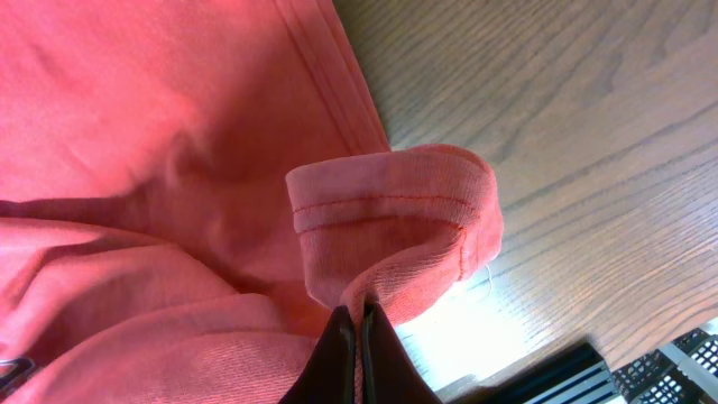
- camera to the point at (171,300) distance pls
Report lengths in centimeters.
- about 21.4 centimeters
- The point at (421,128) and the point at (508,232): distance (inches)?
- about 4.1 inches
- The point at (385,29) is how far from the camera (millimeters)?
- about 192 millimeters
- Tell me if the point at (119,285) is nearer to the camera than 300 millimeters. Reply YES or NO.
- YES
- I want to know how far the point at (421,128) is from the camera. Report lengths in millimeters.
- about 218 millimeters
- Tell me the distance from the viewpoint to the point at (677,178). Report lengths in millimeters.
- about 263 millimeters
